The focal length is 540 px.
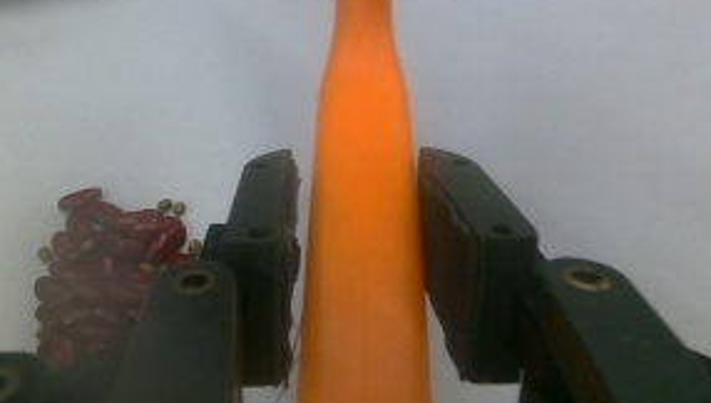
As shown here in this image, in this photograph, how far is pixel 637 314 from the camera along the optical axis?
0.067 m

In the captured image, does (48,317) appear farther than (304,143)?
No

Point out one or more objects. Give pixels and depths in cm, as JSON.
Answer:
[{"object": "beans", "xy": [98, 267], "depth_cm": 17.2}, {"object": "brush handle", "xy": [364, 113], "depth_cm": 9.5}]

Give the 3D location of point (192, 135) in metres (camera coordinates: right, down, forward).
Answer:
(-0.063, -0.026, 0.203)

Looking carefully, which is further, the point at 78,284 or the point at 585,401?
the point at 78,284

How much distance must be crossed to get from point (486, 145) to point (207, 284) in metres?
0.150

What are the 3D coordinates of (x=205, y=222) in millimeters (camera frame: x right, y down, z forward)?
(-52, 7, 182)

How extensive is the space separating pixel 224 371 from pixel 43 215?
0.163 metres

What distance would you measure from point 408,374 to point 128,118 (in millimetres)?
173

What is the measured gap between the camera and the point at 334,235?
3.45 inches

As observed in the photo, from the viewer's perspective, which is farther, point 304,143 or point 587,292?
point 304,143

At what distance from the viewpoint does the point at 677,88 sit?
0.215 m

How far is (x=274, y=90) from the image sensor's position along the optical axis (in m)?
0.215

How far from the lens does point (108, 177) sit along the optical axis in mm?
192

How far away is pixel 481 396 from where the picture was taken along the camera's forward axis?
154 mm

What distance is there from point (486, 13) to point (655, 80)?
72mm

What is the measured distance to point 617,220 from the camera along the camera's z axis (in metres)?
0.184

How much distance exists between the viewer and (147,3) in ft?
0.807
